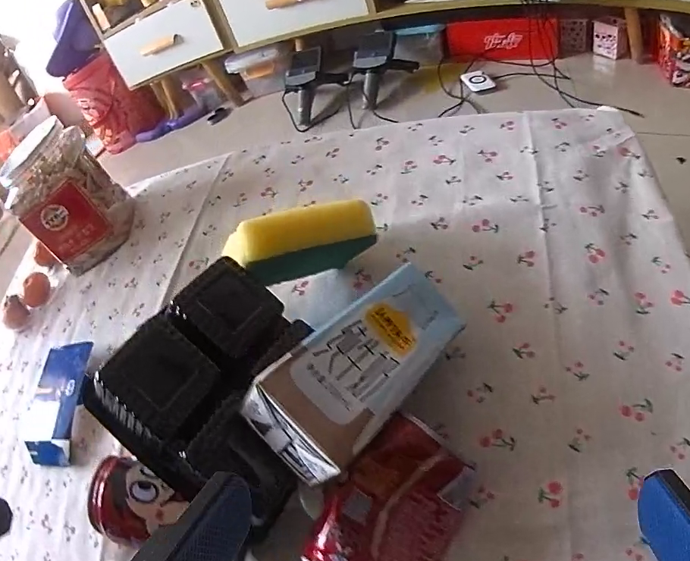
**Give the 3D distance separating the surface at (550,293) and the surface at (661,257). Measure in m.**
approx 0.088 m

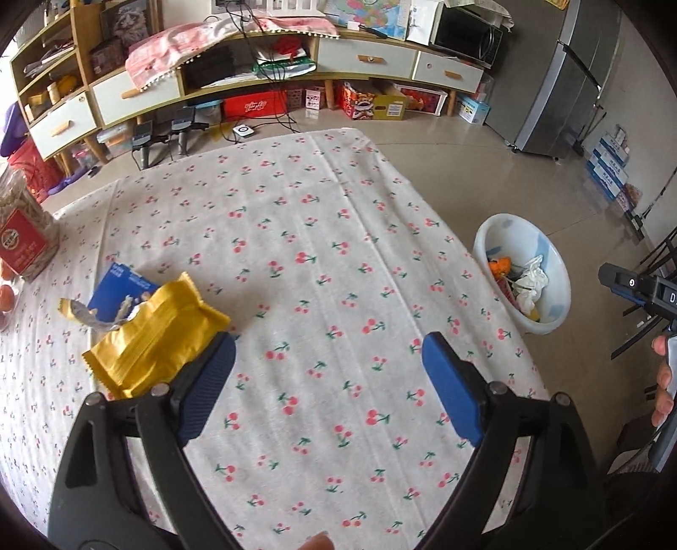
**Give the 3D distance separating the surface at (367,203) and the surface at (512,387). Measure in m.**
approx 0.250 m

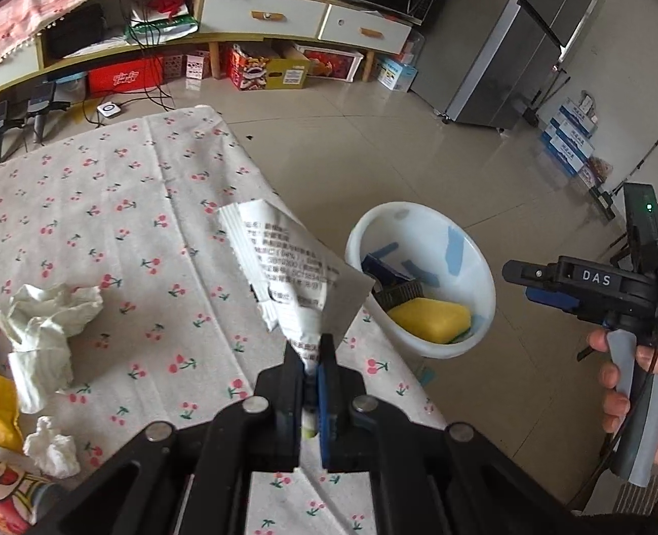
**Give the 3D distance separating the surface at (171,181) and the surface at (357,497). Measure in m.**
approx 0.302 m

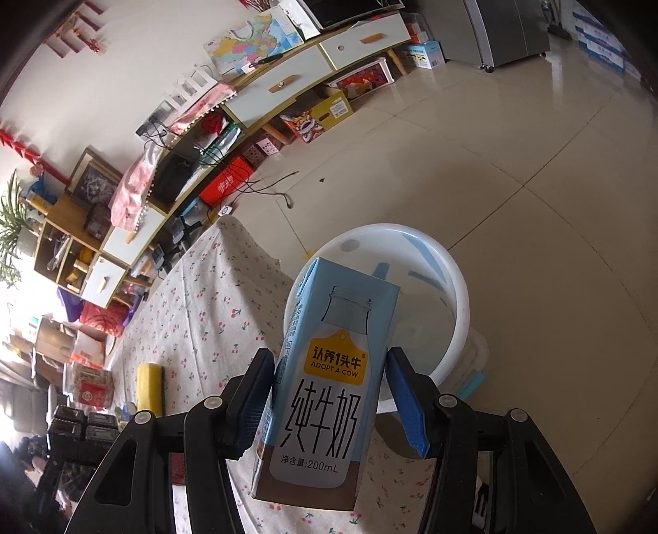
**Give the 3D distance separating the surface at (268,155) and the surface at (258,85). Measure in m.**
approx 0.385 m

